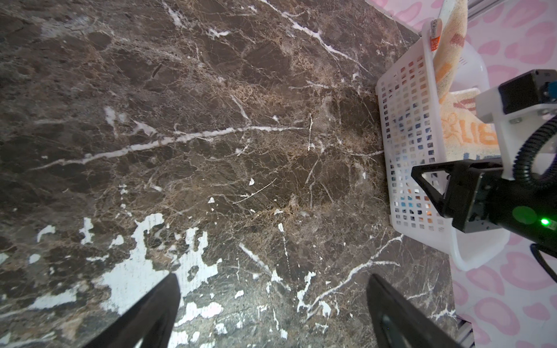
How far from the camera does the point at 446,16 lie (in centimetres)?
25.4

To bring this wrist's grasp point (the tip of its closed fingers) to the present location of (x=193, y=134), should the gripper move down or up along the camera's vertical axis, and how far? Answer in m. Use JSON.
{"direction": "up", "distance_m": 0.091}

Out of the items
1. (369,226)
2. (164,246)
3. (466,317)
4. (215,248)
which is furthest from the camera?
(466,317)

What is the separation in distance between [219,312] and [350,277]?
0.677 ft

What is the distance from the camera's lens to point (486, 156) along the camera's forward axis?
365mm

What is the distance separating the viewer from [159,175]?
0.196 metres

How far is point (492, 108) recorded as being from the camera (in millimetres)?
198

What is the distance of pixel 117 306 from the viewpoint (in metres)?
0.170

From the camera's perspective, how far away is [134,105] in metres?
0.191

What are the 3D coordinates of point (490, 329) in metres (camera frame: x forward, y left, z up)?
(0.472, -0.532, -0.352)

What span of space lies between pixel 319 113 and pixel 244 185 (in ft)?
0.546

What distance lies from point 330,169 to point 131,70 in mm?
274

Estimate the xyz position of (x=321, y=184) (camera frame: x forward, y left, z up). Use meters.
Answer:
(0.296, -0.076, -0.015)

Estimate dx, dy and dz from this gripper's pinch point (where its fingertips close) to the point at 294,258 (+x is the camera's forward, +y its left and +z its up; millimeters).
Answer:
(167, -31, -55)

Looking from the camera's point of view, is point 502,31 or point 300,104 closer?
point 300,104

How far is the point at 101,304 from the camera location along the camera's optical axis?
0.165m

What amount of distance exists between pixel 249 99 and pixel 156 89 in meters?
0.104

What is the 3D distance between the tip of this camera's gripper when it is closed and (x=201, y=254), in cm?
13.7

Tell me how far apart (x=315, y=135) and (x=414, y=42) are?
1.416ft

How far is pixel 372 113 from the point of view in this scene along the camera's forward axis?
0.378m

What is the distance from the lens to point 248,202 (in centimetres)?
23.8

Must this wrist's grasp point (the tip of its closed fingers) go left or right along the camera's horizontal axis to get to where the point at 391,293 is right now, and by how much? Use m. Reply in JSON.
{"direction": "right", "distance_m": 0.048}

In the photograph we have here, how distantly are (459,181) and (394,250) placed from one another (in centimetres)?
20.7

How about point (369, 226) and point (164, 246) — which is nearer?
point (164, 246)

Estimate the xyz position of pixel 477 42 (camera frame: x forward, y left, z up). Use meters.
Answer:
(0.481, -0.509, 0.303)

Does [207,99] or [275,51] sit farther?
[275,51]

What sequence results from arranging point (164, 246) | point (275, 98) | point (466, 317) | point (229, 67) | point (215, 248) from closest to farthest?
point (164, 246), point (215, 248), point (229, 67), point (275, 98), point (466, 317)
